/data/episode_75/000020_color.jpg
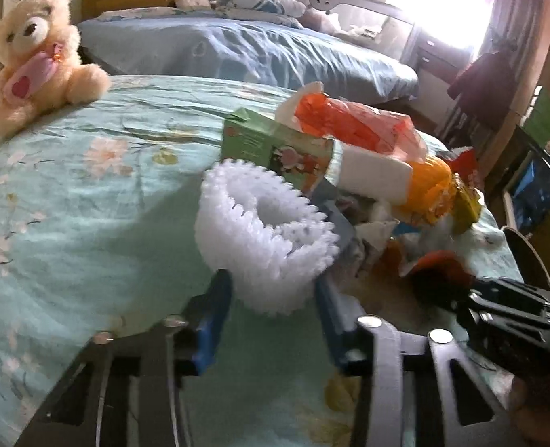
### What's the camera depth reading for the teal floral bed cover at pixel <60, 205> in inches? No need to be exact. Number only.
5

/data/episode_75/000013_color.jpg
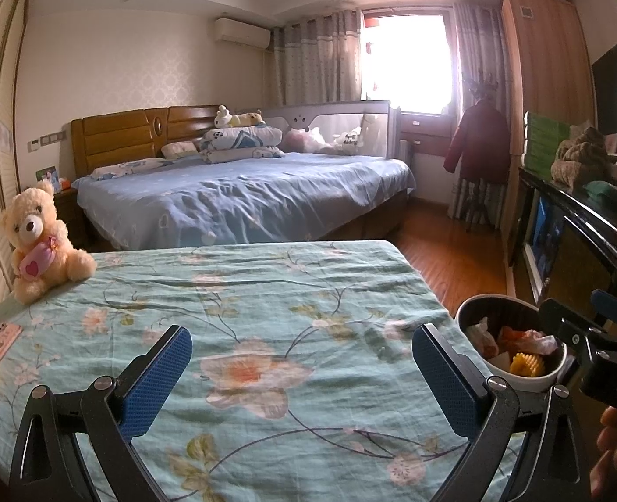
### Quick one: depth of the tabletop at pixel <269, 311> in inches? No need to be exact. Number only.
13

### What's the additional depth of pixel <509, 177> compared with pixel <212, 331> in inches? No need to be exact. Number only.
52

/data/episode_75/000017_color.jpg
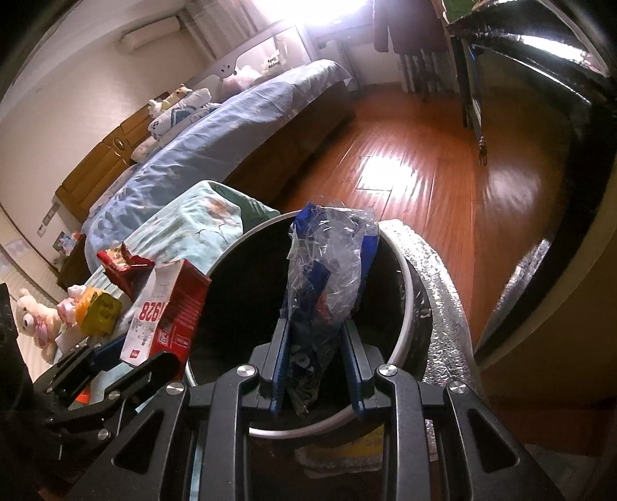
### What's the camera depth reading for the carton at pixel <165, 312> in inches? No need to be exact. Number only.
5

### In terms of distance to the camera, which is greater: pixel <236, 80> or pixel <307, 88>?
pixel <236, 80>

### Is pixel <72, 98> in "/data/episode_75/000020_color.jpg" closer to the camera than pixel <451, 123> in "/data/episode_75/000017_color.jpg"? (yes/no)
yes

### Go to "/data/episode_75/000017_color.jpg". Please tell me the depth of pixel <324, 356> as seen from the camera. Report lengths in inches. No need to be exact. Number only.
5

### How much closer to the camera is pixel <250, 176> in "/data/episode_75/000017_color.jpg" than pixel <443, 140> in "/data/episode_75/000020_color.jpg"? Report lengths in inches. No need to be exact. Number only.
42

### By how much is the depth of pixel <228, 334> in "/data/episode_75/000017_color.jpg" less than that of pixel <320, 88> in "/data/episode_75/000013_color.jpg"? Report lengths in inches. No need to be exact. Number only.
99

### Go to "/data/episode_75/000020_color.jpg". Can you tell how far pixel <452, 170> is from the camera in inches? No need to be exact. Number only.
9

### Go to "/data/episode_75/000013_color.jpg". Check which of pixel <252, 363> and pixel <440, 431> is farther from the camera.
pixel <252, 363>

